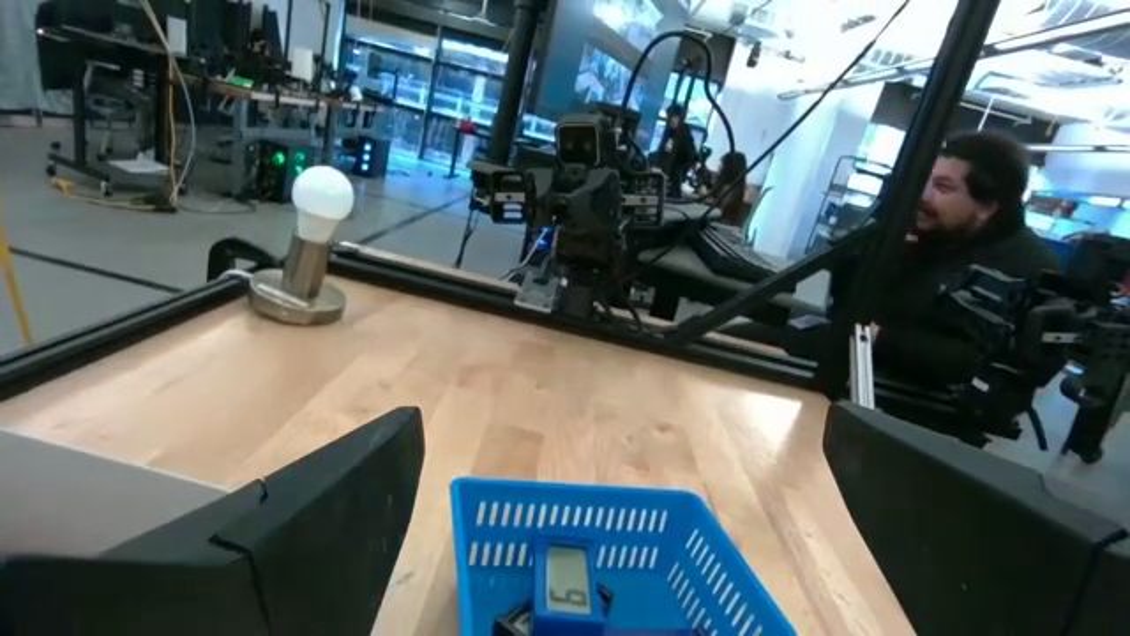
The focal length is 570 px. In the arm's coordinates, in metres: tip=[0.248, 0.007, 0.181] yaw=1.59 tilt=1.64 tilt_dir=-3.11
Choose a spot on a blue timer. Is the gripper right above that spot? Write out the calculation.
Blue timer: at (567, 598)
Spot straight below the gripper: below the picture
Error right in the picture ≈ 0.026 m
Error up in the picture ≈ 0.136 m
Picture right, in the arm's axes = (cos(yaw), sin(yaw)) = (cos(1.59), sin(1.59)) = (-0.019, 1.000)
Picture up, in the arm's axes = (-sin(yaw), cos(yaw)) = (-1.000, -0.019)
Move = error right · picture right + error up · picture up = 0.026 · (-0.019, 1.000) + 0.136 · (-1.000, -0.019) = (-0.136, 0.023) m
Goal = tip + move = (0.248, 0.007) + (-0.136, 0.023) = (0.112, 0.030) m
Length of the move = √((-0.136)² + 0.023²) = 0.138 m
Lined up (within 0.02 m)? 0.138 ≥ 0.02, so no
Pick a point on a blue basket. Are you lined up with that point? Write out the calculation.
Blue basket: at (677, 575)
Spot straight below the gripper: below the picture
Error right in the picture ≈ 0.096 m
Error up in the picture ≈ 0.189 m
Picture right, in the arm's axes = (cos(yaw), sin(yaw)) = (cos(1.59), sin(1.59)) = (-0.019, 1.000)
Picture up, in the arm's axes = (-sin(yaw), cos(yaw)) = (-1.000, -0.019)
Move = error right · picture right + error up · picture up = 0.096 · (-0.019, 1.000) + 0.189 · (-1.000, -0.019) = (-0.191, 0.092) m
Goal = tip + move = (0.248, 0.007) + (-0.191, 0.092) = (0.057, 0.099) m
Length of the move = √((-0.191)² + 0.092²) = 0.212 m
Lined up (within 0.02 m)? 0.212 ≥ 0.02, so no
